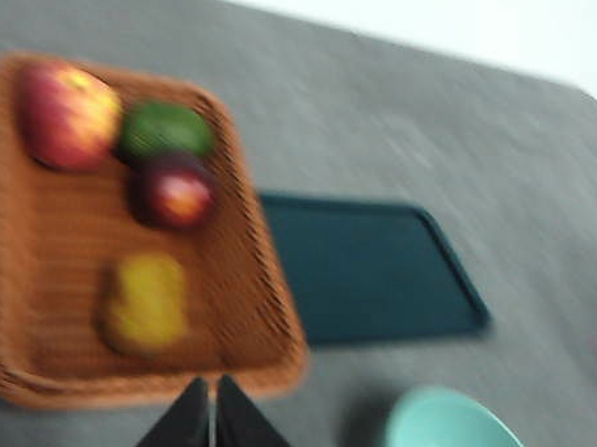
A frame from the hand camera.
| the yellow-brown fruit at (x=144, y=306) aperture needed | 53 mm |
| depth at the wicker basket at (x=45, y=329) | 379 mm |
